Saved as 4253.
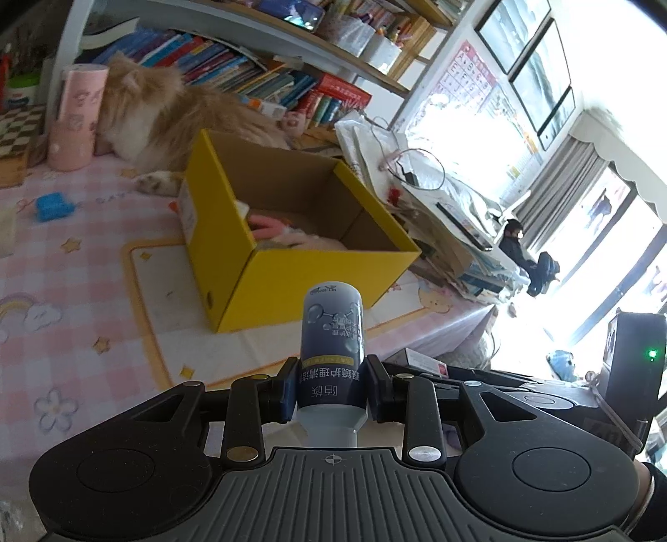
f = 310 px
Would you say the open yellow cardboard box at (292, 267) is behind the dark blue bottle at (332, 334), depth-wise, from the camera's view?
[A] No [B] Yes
B
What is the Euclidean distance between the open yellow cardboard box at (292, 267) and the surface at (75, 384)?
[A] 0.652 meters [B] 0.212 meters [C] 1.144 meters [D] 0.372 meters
B
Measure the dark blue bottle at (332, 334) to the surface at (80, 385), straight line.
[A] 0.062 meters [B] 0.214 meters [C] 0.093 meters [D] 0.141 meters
B
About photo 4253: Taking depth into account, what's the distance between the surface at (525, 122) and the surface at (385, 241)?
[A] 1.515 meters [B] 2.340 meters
B
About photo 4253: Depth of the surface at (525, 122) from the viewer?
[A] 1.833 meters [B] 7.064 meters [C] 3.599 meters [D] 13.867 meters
A
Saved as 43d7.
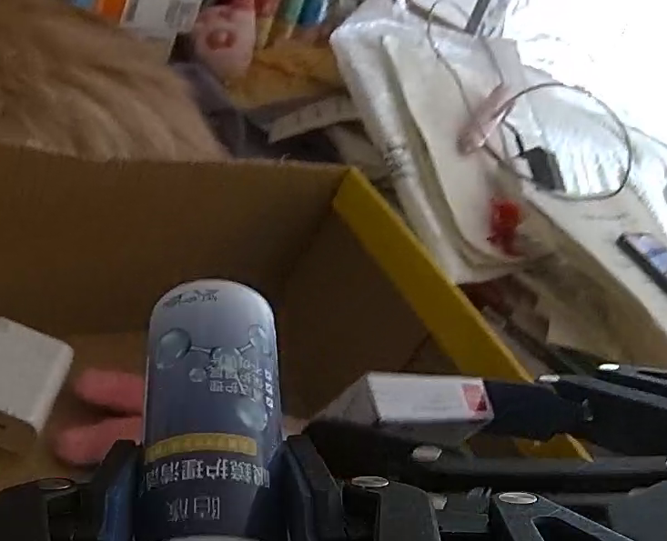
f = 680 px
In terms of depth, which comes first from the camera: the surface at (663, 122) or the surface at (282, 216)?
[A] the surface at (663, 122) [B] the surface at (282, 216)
B
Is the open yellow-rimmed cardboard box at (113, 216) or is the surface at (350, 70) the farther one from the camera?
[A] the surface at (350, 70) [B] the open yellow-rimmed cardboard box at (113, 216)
A
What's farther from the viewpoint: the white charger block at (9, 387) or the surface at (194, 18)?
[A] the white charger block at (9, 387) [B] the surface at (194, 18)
B
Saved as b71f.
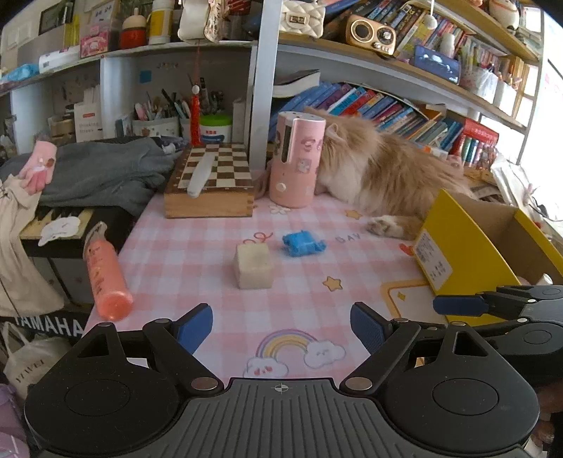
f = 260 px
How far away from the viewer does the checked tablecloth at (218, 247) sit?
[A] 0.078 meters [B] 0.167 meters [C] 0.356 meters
C
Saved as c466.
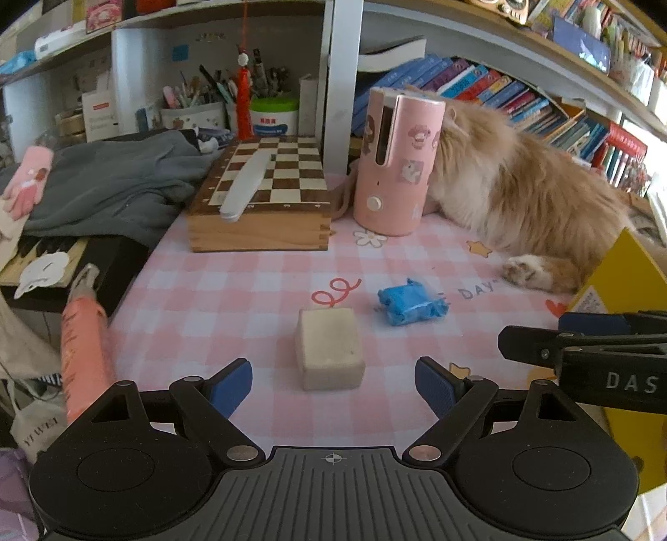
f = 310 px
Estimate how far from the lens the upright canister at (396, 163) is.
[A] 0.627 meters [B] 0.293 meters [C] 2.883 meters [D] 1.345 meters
B
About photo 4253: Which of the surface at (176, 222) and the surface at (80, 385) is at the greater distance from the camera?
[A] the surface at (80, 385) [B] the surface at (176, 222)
B
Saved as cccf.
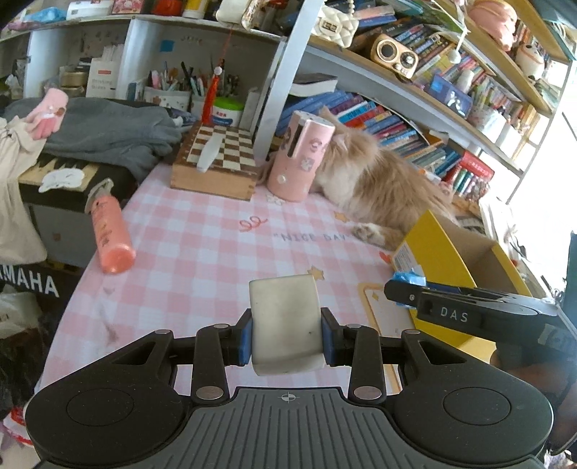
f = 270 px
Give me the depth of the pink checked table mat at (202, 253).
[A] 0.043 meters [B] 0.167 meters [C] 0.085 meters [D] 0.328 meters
D
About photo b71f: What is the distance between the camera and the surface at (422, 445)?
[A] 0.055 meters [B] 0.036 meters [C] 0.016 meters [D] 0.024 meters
B
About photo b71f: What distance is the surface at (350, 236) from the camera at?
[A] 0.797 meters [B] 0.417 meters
B
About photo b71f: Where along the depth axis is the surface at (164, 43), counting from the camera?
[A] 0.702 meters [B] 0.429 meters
B
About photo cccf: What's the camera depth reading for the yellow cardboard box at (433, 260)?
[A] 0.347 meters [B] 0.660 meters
A
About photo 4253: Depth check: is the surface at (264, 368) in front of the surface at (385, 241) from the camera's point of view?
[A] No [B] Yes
B
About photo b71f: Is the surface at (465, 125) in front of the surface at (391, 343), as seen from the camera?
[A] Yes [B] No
B
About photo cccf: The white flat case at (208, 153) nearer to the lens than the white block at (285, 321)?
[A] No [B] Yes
A
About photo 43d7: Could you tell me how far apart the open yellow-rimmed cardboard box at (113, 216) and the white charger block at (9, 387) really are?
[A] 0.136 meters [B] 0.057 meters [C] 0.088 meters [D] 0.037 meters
C
